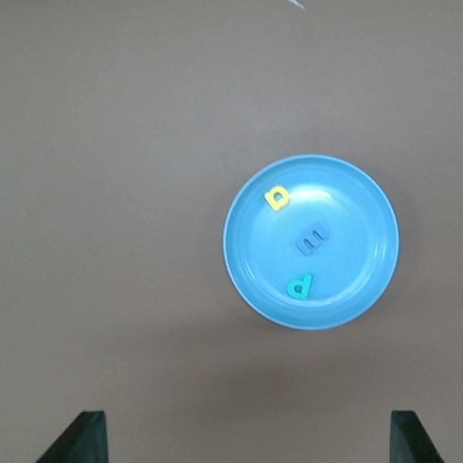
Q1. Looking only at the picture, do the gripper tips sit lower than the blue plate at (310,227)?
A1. Yes

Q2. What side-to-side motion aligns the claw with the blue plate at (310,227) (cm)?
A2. Right by 4.4cm

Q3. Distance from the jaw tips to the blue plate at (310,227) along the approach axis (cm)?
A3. 39.8cm

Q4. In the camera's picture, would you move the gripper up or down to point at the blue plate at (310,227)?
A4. Up

